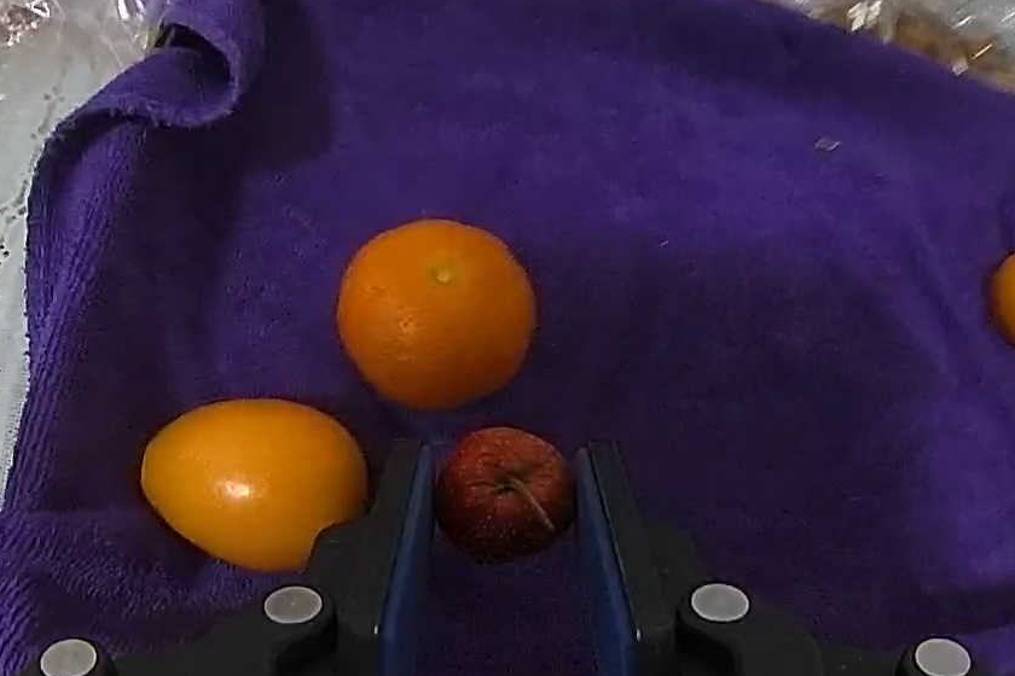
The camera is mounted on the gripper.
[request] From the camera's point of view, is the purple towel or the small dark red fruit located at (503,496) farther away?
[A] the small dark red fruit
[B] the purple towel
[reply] [B] the purple towel
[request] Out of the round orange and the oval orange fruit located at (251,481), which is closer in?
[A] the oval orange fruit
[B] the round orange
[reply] [A] the oval orange fruit
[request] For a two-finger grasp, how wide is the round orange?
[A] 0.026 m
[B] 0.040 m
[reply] [B] 0.040 m
